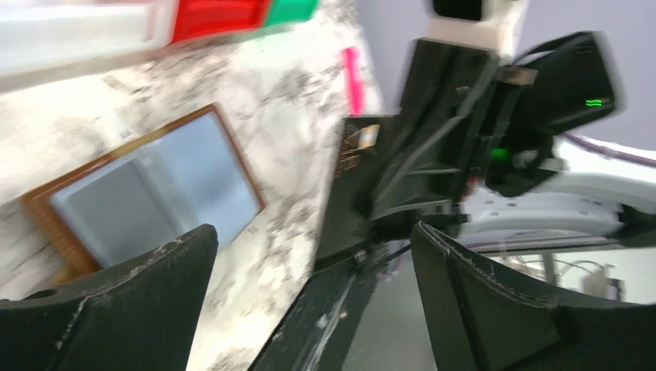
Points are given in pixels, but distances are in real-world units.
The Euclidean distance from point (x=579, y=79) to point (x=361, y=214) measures 166 mm.
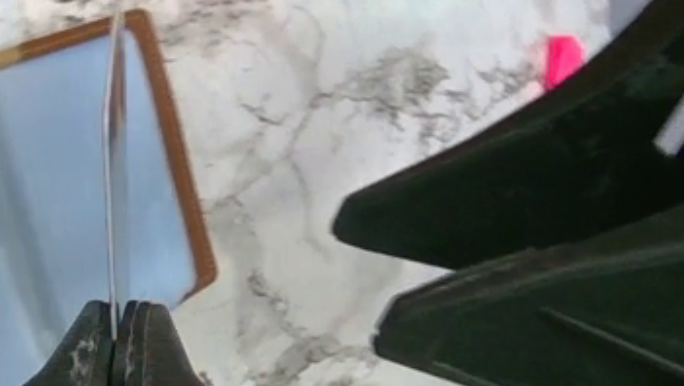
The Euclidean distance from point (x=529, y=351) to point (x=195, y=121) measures 164 mm.
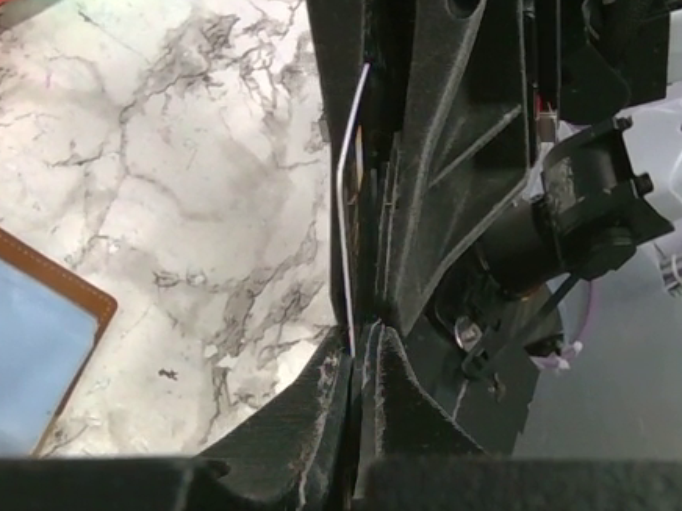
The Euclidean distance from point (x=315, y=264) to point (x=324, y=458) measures 331 mm.
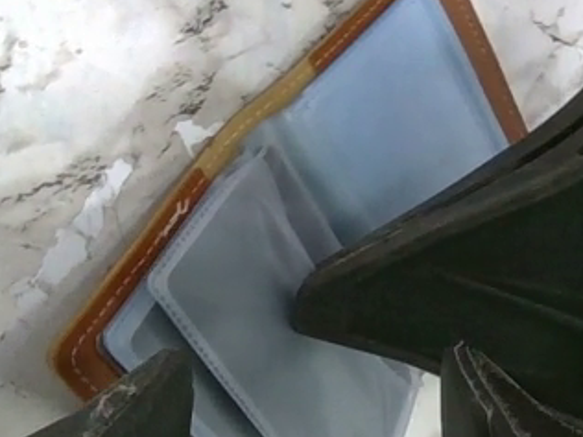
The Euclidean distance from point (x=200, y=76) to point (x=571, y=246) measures 95 mm.
